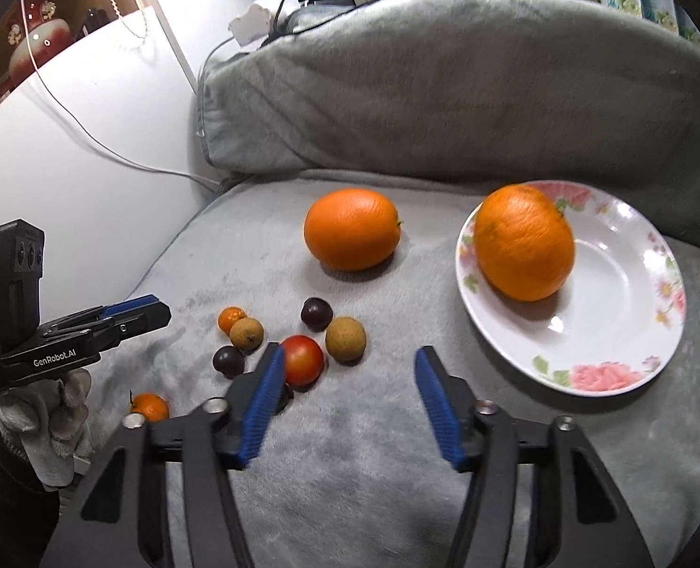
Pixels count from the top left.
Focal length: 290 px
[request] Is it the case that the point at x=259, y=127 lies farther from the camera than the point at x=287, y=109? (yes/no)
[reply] yes
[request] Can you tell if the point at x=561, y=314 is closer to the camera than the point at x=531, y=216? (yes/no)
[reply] no
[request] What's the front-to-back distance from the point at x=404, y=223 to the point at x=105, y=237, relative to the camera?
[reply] Estimated 4.5 centimeters.
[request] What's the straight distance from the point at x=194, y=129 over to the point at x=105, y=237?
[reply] That's roughly 22.2 centimeters.
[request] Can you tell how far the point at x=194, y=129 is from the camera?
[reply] That's 37.0 centimeters.
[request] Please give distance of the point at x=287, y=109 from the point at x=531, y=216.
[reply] 28.9 centimeters
